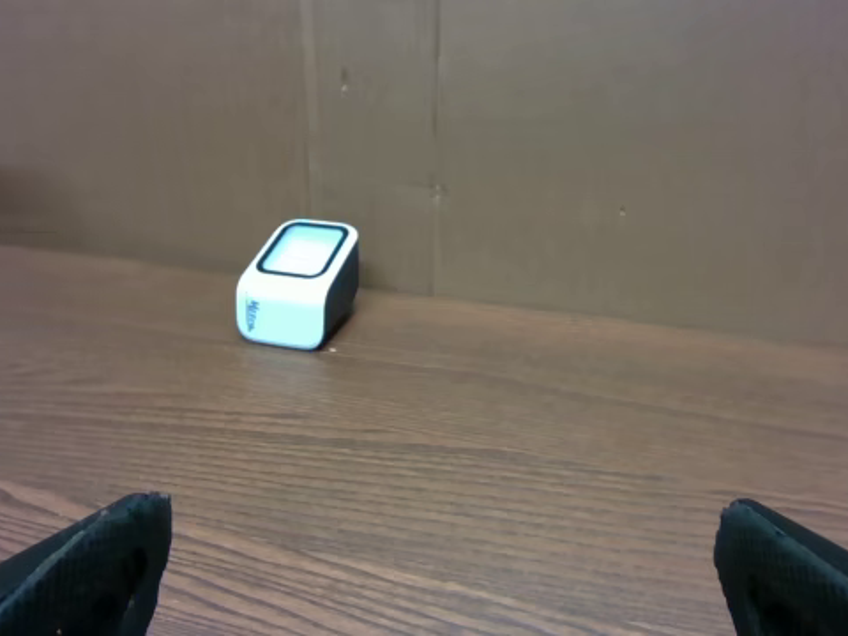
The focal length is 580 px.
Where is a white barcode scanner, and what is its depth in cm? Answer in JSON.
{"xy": [299, 281], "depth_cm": 52.2}
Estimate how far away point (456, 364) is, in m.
0.518
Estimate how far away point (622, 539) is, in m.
0.337
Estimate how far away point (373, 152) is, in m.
0.611
